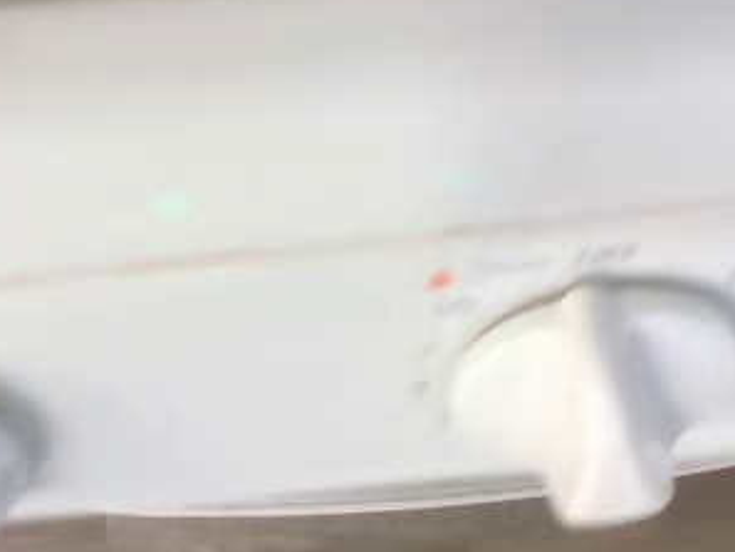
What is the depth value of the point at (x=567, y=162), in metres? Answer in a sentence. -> From the viewpoint of this photo, the point at (x=567, y=162) is 0.217 metres away.
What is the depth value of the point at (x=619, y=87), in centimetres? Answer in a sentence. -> The distance from the camera to the point at (x=619, y=87) is 21.1 centimetres.
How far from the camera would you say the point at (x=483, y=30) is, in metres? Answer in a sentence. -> Relative to the camera, the point at (x=483, y=30) sits at a depth of 0.208 metres.
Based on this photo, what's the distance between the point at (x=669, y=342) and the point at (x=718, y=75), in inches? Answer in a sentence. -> The estimated distance from the point at (x=718, y=75) to the point at (x=669, y=342) is 2.0 inches.
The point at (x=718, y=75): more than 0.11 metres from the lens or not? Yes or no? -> Yes
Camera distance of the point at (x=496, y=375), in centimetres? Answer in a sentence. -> The point at (x=496, y=375) appears at a camera distance of 25.0 centimetres.
